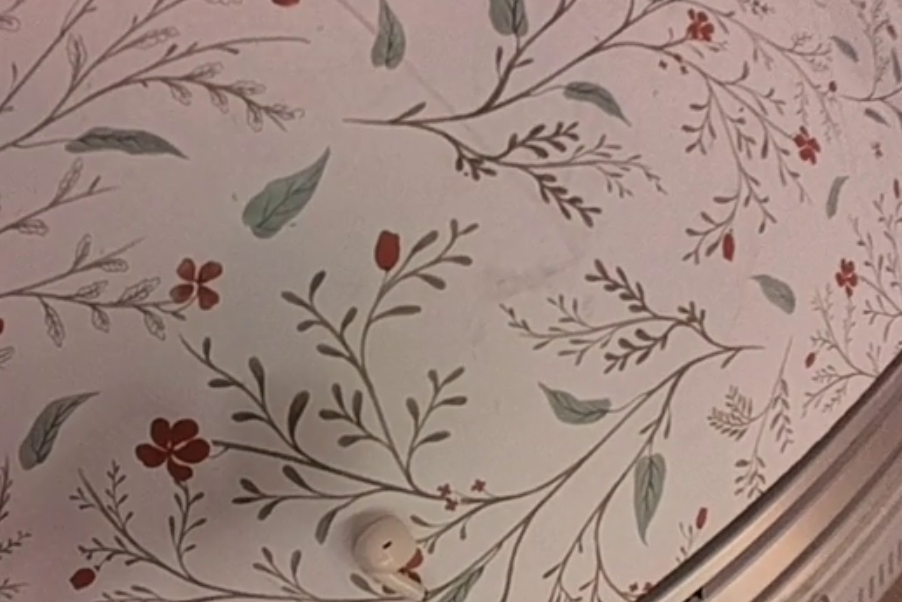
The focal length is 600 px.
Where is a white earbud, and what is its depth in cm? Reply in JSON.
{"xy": [386, 547], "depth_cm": 16.9}
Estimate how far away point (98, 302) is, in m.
0.15
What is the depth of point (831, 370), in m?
0.22
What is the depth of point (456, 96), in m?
0.17
